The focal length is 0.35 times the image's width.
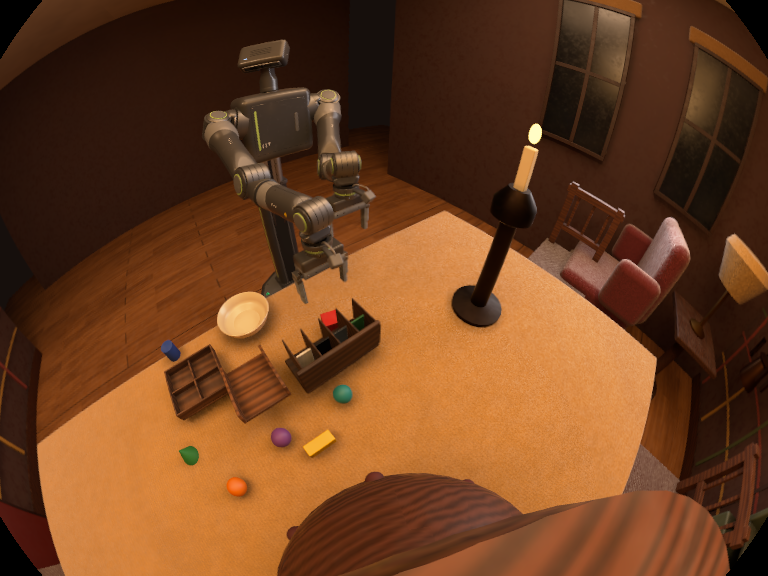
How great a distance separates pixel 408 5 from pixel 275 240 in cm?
302.9

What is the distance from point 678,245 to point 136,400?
237.1cm

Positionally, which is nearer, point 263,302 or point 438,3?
point 263,302

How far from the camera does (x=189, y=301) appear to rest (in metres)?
1.79

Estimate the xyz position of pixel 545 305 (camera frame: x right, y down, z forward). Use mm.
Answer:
(616, 67, 899)

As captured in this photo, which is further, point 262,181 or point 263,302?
point 263,302

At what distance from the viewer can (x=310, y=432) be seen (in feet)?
1.89

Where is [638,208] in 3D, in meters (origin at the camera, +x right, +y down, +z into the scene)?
(2.034, -0.635, 1.398)

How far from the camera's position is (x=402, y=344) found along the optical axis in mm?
772

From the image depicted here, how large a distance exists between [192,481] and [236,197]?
11.280 ft

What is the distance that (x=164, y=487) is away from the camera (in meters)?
0.39

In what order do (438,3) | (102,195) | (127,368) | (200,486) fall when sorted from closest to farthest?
(200,486)
(127,368)
(438,3)
(102,195)

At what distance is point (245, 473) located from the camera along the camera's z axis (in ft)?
1.56

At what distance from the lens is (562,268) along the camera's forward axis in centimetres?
147.0

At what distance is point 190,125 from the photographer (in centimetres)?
251.5

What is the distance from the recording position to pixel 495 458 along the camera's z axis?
53.3 cm

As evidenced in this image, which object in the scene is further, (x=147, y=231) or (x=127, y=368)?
(x=147, y=231)

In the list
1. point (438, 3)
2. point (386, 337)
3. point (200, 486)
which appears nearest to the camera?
point (200, 486)

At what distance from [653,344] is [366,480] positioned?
9.443ft

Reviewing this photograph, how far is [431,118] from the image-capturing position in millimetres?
2553

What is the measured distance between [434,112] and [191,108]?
3.17 metres

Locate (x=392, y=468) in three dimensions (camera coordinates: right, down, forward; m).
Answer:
(0.020, 0.416, 0.524)

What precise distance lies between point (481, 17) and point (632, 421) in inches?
120.21
